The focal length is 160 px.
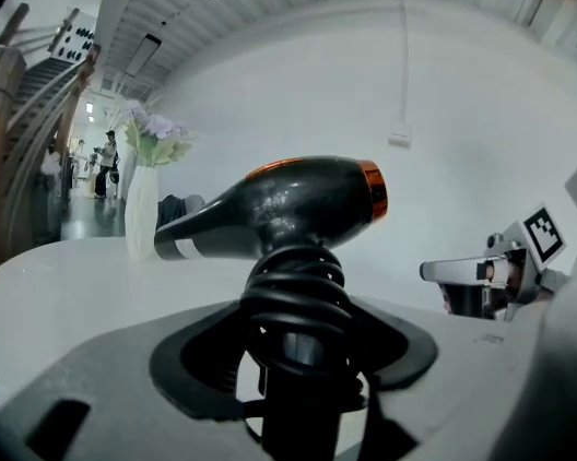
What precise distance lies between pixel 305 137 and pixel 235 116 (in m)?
0.605

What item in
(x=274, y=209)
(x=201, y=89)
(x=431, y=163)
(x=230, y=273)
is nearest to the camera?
(x=274, y=209)

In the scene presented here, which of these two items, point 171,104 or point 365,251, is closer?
point 365,251

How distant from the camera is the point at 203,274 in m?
0.358

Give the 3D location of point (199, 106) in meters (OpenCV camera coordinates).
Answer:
(-0.839, -1.156, 1.196)

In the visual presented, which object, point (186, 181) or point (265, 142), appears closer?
point (265, 142)

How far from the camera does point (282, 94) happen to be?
79.5 cm

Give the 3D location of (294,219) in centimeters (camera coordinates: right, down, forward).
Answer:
(0.4, -0.8, 12.0)

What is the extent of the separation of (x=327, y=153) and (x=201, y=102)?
1390 millimetres

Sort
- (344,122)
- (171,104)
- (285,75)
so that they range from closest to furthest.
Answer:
(344,122), (285,75), (171,104)

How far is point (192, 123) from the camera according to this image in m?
1.237

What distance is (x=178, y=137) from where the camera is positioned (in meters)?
0.297

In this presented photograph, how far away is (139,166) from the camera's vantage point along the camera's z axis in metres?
0.262

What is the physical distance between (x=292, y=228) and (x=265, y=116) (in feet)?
3.335

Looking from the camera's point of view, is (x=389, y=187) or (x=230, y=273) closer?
(x=230, y=273)

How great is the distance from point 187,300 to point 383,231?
68.3cm

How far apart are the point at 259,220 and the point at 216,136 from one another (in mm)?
1279

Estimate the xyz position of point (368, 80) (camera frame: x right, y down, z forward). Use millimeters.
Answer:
(392, -722, 571)

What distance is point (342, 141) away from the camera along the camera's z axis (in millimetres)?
669

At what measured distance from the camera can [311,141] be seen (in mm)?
736

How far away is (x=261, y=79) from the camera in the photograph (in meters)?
0.860

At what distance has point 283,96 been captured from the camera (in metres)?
0.793

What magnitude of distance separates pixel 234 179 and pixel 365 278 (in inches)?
36.00
